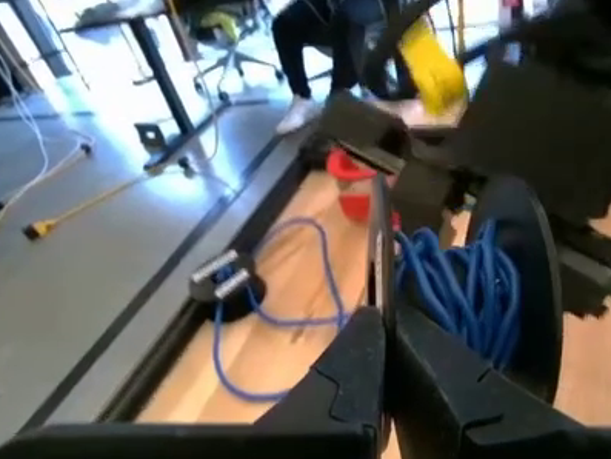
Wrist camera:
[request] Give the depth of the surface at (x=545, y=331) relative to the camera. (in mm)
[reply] The surface at (x=545, y=331) sits about 114 mm away.
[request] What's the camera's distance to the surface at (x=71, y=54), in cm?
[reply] I'd say 464.2 cm.
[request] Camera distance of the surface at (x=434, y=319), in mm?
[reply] Close to 120 mm.
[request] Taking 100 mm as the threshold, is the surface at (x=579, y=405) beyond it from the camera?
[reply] Yep.
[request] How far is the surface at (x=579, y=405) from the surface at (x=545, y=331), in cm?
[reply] Roughly 26.0 cm in a straight line.
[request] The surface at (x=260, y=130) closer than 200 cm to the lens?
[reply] Nope.
